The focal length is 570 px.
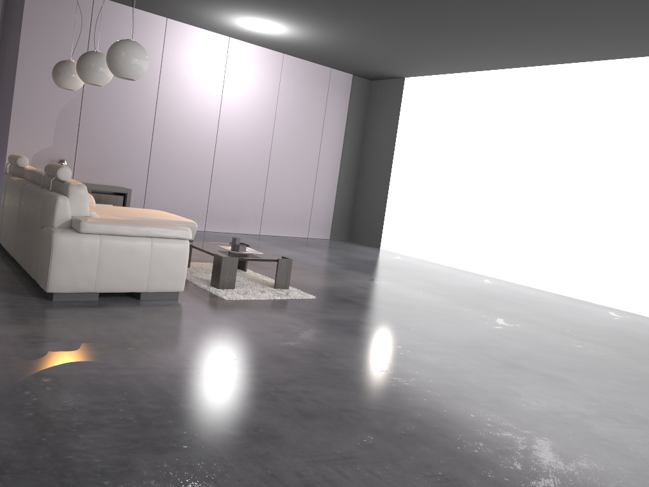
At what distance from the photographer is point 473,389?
3086 mm

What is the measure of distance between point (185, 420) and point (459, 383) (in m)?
1.58

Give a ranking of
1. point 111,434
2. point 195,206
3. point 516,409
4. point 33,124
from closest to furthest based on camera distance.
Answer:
point 111,434 → point 516,409 → point 33,124 → point 195,206

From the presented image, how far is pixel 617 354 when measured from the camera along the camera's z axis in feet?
14.4

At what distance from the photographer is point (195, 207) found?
8.65 metres

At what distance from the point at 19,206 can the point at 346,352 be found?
283cm

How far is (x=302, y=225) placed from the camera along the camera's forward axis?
9.93m

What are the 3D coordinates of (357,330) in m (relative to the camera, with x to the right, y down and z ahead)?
(0.23, 0.61, 3.99)

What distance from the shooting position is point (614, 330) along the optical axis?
539cm

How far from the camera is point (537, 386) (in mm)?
3302

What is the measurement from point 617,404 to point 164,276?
2952 millimetres

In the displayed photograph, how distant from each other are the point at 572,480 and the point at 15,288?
3489mm

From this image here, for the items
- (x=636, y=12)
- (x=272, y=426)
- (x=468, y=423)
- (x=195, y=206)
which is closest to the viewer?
(x=272, y=426)

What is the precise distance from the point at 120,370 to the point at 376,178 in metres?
7.94

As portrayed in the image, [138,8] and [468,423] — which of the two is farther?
[138,8]

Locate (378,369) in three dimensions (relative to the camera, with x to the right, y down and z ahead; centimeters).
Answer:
(30, 70, 320)

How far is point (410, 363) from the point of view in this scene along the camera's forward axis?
3411 millimetres

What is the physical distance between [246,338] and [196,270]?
6.79 feet

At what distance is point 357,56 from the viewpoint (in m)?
8.63

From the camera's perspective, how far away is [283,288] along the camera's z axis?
5.05 meters

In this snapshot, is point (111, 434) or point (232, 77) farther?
point (232, 77)

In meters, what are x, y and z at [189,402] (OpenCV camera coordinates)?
(-0.56, 0.66, 2.40)

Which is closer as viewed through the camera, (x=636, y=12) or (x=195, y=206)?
(x=636, y=12)
